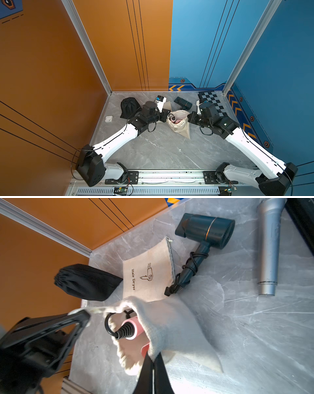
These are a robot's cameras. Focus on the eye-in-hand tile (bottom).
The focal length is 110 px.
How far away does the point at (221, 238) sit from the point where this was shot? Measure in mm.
273 millimetres
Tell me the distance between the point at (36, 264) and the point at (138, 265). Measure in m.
0.541 metres
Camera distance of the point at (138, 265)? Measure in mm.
474 millimetres
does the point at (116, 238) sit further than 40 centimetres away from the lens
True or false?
true
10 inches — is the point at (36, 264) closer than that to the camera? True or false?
false
